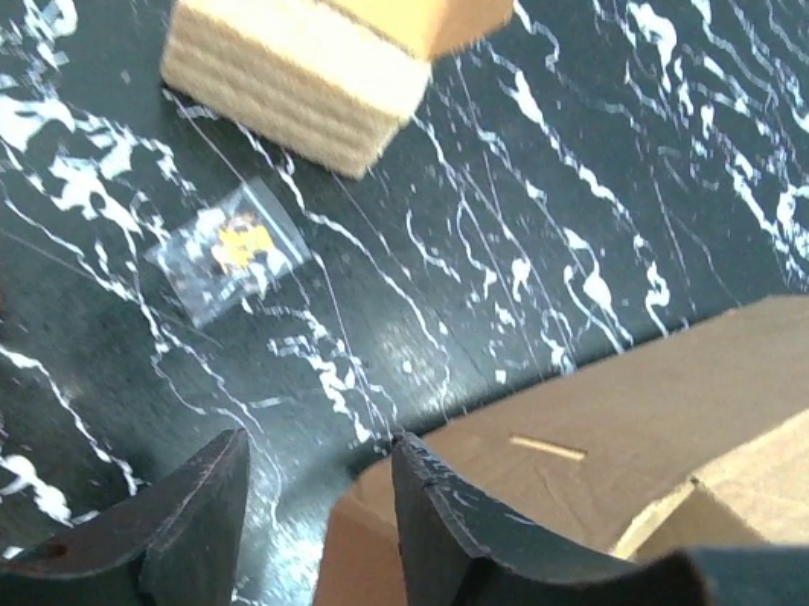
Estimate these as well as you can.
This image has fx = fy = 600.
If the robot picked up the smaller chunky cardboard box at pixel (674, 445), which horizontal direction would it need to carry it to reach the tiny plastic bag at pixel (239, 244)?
Left.
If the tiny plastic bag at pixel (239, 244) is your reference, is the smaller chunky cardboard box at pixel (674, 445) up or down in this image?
Down.
